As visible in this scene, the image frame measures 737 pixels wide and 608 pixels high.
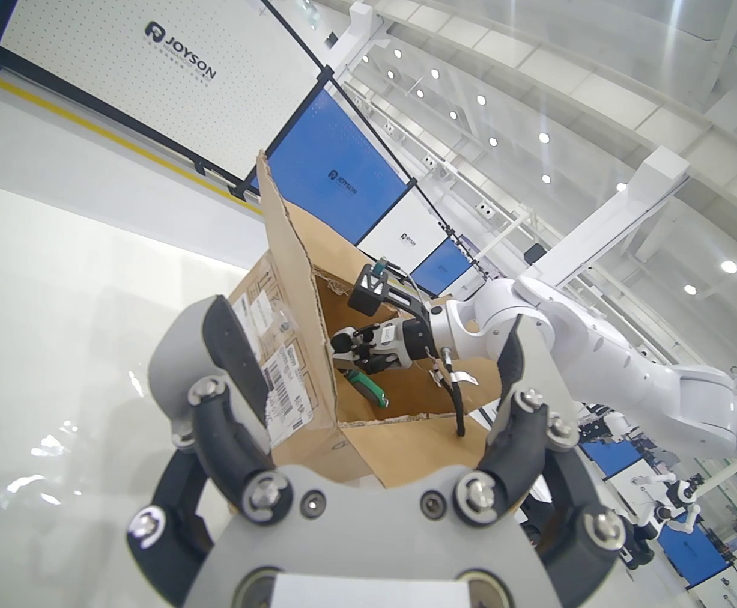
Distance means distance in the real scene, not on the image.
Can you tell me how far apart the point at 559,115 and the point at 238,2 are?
7398 mm

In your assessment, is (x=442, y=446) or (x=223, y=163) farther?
(x=223, y=163)

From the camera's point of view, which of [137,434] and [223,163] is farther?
[223,163]

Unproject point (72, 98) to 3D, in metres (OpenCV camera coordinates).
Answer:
(-1.656, -1.145, 1.459)

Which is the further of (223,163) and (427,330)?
(223,163)

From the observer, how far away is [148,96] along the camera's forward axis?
1.626 m

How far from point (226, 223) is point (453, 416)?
78.75 inches

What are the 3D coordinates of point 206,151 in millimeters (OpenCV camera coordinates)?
(-1160, -1092, 2005)

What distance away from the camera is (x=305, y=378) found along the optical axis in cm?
25.1

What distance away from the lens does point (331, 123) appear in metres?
2.245

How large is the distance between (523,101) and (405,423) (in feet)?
28.884

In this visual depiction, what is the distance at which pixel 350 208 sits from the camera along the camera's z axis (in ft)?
9.782

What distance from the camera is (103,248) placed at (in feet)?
1.180

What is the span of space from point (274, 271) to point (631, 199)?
7.843 m

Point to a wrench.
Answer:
(370, 390)

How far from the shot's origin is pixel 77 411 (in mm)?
237

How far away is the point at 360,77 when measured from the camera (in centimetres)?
739.2

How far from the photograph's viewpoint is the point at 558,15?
4.734 m
